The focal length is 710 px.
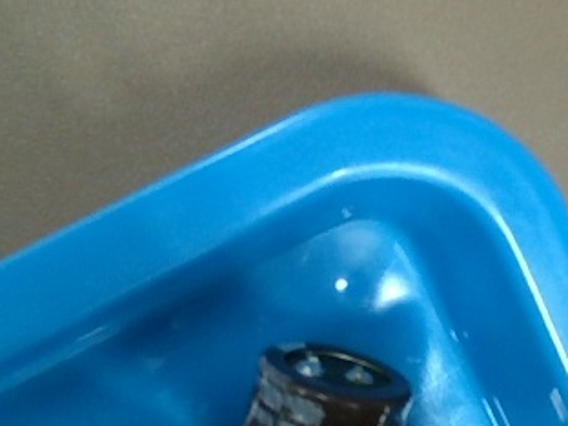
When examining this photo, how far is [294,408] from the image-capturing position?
0.395ft

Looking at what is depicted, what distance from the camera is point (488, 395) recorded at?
0.15 meters

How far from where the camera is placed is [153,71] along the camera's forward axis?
0.460 feet

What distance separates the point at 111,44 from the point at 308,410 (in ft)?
0.26

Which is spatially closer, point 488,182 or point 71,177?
point 488,182

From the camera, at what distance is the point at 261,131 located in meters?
0.11

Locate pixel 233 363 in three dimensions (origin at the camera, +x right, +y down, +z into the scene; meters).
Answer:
(-0.010, 0.031, 0.146)

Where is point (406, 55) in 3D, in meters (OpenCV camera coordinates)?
(0.025, -0.032, 0.143)

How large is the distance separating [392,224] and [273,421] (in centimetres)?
4.6

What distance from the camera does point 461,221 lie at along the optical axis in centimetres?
12.2

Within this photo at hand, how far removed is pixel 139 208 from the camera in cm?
11.1

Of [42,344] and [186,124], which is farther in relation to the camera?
[186,124]

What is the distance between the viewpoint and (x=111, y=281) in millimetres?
112

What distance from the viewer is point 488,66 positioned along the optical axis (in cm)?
14.4

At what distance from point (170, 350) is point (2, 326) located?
0.04 meters

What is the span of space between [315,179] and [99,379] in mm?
66

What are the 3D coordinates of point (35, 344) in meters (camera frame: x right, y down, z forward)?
(-0.039, 0.021, 0.116)

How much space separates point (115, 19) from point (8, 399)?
77 millimetres

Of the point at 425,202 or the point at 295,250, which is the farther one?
the point at 295,250

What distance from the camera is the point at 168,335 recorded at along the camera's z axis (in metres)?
0.14
